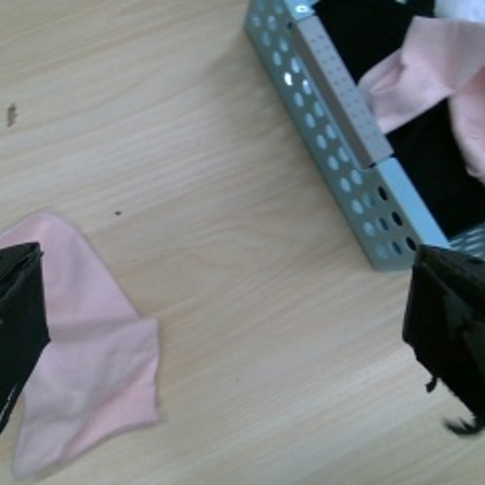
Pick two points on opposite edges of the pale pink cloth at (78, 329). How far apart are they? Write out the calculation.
Real span ≈ 13.3 cm
Endpoints: (66, 220), (91, 445)
Apparent span = √((91 - 66)² + (445 - 220)²) = 226 px
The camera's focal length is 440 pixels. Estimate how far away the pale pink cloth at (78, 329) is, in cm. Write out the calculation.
Distance = focal length × real span / apparent span = 440 × 13.3 / 226 = 25.9 cm
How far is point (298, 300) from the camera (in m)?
0.274
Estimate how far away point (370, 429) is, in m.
0.265
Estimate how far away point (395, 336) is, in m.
0.275
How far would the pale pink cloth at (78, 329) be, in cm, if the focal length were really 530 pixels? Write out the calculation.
Distance = focal length × real span / apparent span = 530 × 13.3 / 226 = 31.2 cm
